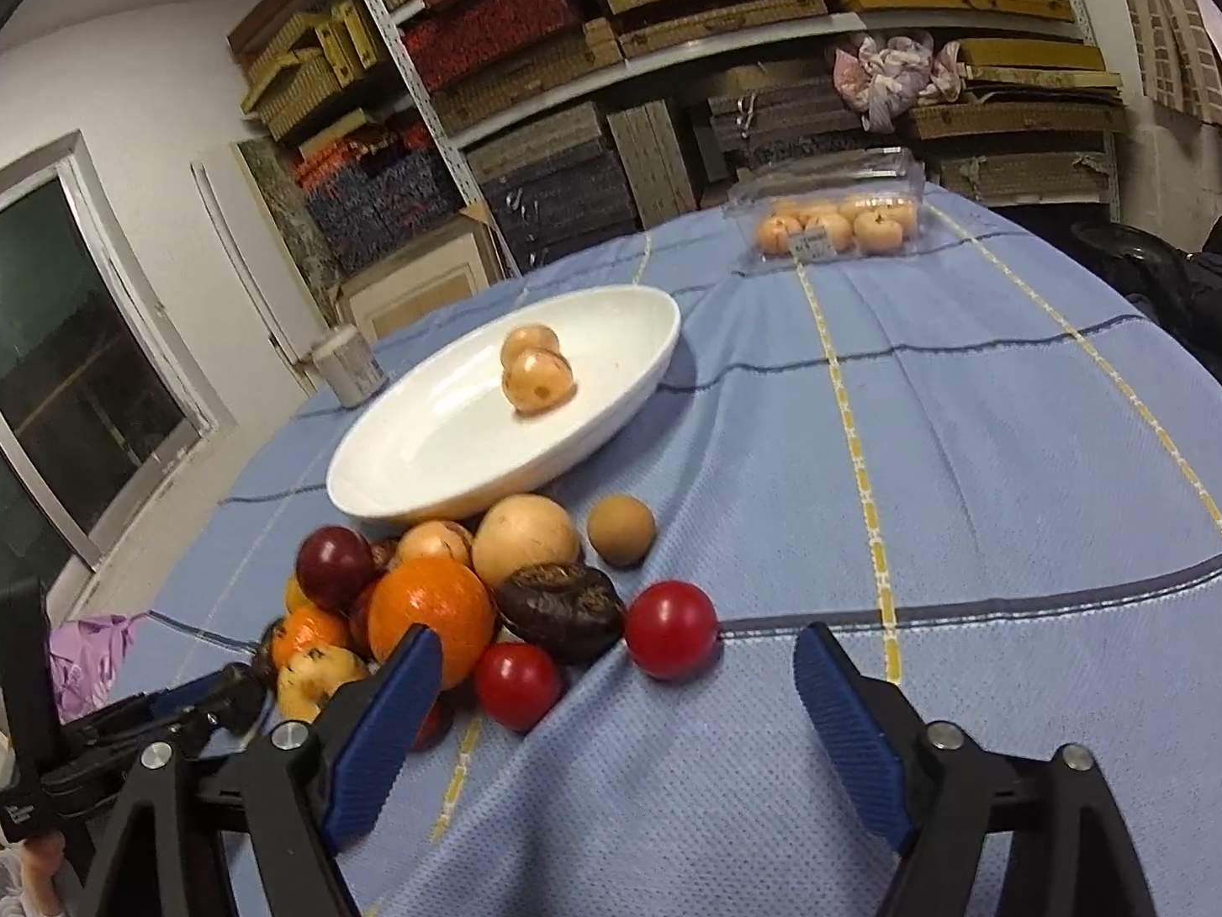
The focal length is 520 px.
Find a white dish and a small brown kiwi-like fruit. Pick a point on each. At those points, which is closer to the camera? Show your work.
White dish: at (440, 447), depth ~ 34.9 cm
Small brown kiwi-like fruit: at (622, 527), depth ~ 20.1 cm
Depths: 20.1 < 34.9
Closer: small brown kiwi-like fruit
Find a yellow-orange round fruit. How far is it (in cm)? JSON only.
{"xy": [436, 592], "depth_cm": 16.0}
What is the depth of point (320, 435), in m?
0.51
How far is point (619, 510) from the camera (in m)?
0.20
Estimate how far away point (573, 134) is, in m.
1.12
